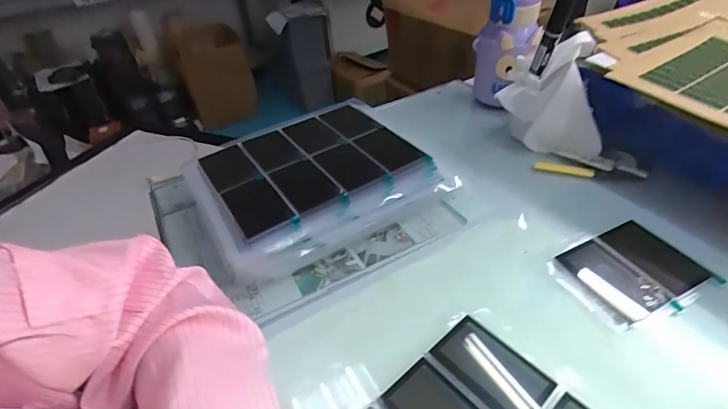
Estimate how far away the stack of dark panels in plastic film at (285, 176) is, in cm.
46.8
